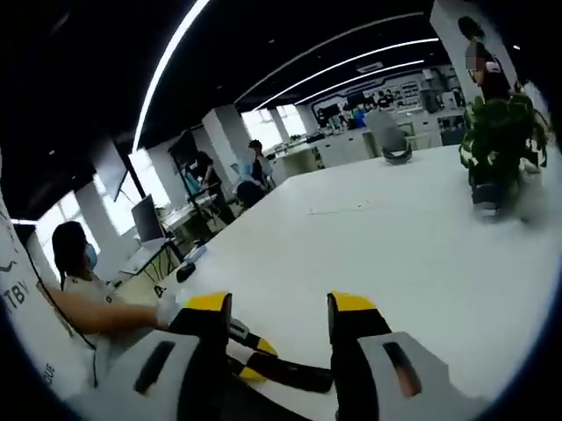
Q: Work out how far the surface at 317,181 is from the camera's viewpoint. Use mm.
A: Approx. 1039 mm
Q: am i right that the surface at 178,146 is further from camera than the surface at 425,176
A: Yes
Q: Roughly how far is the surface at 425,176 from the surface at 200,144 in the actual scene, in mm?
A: Approx. 5114 mm
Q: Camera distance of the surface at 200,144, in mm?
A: Approx. 4524 mm
